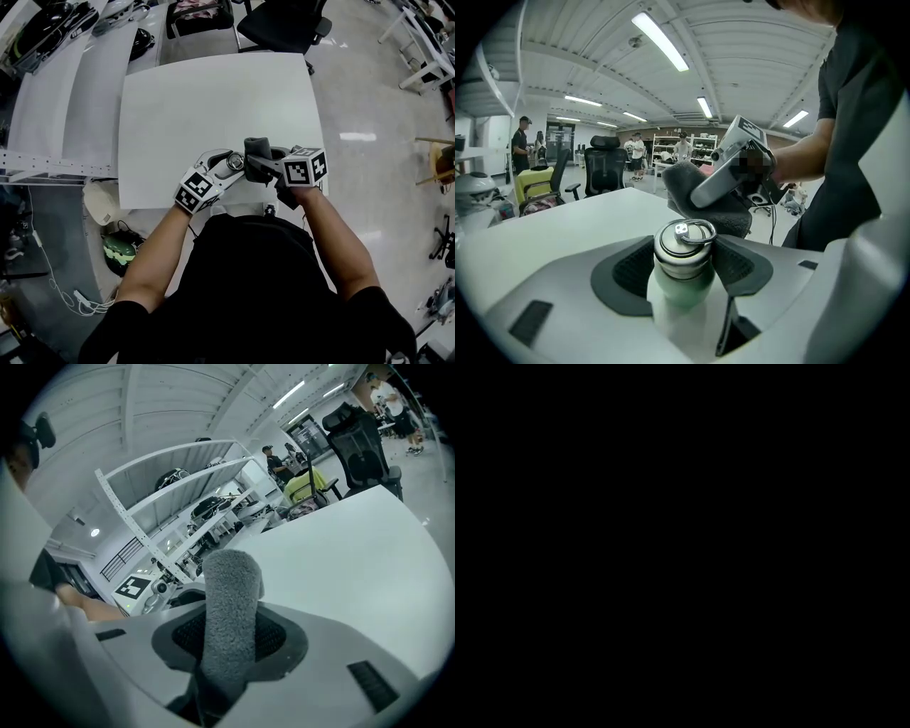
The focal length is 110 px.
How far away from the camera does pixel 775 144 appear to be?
133.45 inches

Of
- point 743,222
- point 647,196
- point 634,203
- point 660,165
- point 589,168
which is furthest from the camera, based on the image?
point 660,165

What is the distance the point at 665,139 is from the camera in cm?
462.1

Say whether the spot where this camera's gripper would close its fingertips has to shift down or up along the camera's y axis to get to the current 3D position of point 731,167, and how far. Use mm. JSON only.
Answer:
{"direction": "up", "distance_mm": 73}

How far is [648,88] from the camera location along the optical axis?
244.6 cm

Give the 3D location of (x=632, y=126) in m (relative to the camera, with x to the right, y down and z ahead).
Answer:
(-2.507, -2.883, 4.802)

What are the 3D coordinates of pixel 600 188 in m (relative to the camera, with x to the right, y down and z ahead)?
(-0.996, 0.071, 1.133)

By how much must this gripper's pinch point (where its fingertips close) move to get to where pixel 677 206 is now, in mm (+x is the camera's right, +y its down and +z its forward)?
(-14, -25, 19)

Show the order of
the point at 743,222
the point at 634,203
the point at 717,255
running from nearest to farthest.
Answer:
the point at 717,255 < the point at 743,222 < the point at 634,203

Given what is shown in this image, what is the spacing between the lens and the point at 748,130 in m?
0.15

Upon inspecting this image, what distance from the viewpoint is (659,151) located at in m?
4.71

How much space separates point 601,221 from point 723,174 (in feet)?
1.17

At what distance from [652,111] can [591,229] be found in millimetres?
5127

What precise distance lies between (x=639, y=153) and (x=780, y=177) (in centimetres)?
373.3

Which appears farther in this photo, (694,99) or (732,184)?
(694,99)

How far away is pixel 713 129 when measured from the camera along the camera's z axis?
424.5cm

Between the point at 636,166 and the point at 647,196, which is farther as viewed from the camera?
the point at 636,166

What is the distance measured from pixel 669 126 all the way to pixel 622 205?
16.399 ft

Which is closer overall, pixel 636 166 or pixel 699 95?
pixel 699 95

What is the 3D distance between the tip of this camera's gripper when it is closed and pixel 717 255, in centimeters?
4.1

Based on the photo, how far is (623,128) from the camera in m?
4.82

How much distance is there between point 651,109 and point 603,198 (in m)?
4.73

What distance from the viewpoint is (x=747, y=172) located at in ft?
0.44

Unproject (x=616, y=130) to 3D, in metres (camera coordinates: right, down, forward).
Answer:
(-3.461, -2.768, 4.814)

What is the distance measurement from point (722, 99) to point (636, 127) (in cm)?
413.3

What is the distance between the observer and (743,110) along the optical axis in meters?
2.89

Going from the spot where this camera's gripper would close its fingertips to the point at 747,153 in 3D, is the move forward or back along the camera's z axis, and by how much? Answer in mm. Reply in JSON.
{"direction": "forward", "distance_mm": 31}
